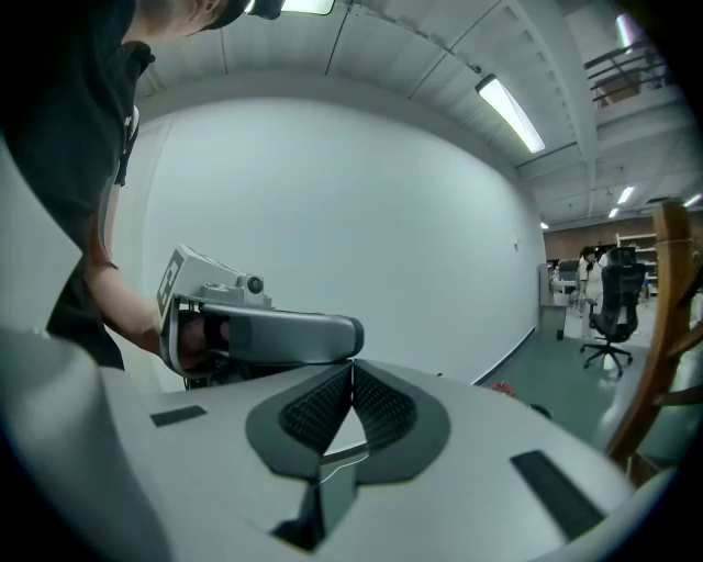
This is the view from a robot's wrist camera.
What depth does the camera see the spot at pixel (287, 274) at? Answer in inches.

26.9 inches.

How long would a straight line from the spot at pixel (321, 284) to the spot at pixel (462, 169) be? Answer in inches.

60.1 inches.

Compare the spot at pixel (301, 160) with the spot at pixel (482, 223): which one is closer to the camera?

The spot at pixel (301, 160).

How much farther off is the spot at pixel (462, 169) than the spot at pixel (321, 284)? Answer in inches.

15.4 inches.

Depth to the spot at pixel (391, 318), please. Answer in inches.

32.9 inches.

